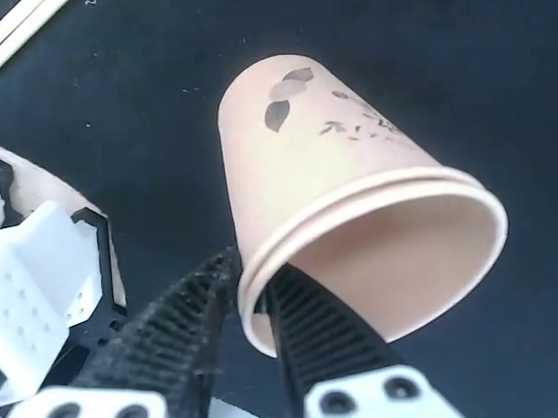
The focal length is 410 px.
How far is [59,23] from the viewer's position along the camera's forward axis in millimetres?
181

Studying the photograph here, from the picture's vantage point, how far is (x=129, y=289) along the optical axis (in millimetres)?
249

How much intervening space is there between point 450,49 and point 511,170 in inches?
2.98

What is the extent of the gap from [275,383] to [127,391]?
9.23 inches

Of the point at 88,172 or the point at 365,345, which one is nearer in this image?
the point at 365,345

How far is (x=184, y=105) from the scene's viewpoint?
20.0 cm

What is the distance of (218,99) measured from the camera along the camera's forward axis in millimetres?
199

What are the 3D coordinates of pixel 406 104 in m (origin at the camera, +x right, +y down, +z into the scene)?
(0.063, -0.052, 0.205)

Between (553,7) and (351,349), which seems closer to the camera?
(351,349)

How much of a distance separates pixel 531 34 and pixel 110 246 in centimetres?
23.9

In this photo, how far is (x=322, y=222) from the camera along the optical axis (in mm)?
100

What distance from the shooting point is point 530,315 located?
271 mm

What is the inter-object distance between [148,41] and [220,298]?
13.2 centimetres

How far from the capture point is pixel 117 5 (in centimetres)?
17.9

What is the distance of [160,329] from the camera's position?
0.313 ft

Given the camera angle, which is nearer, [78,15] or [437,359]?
[78,15]

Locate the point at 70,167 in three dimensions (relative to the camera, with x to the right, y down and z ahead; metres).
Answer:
(-0.106, -0.021, 0.211)

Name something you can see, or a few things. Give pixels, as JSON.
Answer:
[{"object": "held cup", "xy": [354, 215]}]
